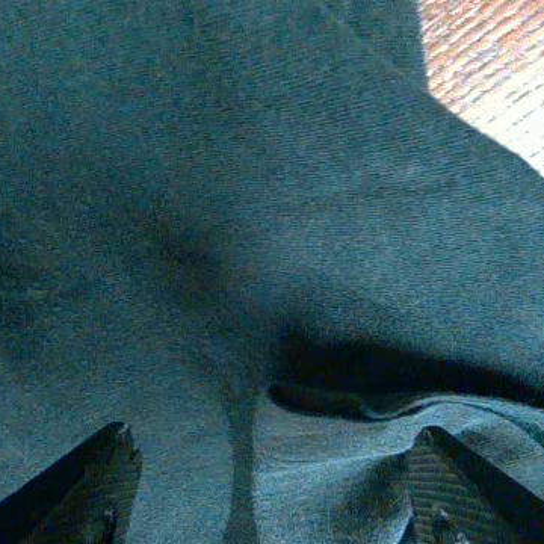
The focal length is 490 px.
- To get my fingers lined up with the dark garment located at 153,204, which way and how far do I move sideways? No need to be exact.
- 1 in left.
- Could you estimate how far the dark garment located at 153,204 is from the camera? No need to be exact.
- 4 in.
